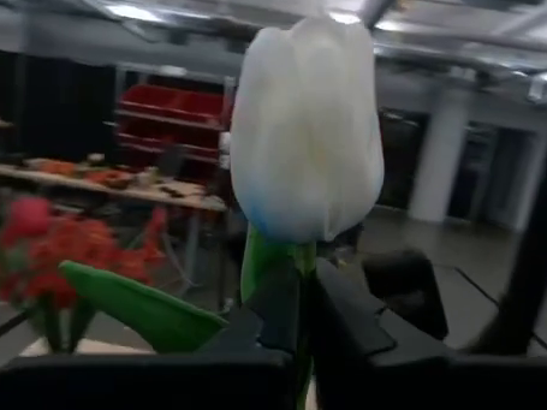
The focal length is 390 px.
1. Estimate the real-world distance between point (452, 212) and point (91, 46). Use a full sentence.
Measured in 3D, the distance from point (452, 212) to point (91, 46) is 5.16 m.
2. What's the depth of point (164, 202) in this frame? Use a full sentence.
Point (164, 202) lies at roughly 2.53 m from the camera.
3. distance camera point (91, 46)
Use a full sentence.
The z-distance from the camera to point (91, 46) is 4.69 m.
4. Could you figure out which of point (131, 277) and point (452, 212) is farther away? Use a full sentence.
Of point (131, 277) and point (452, 212), the one sitting further away is point (452, 212).
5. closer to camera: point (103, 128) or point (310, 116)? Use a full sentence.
Between point (103, 128) and point (310, 116), the one more in the foreground is point (310, 116).
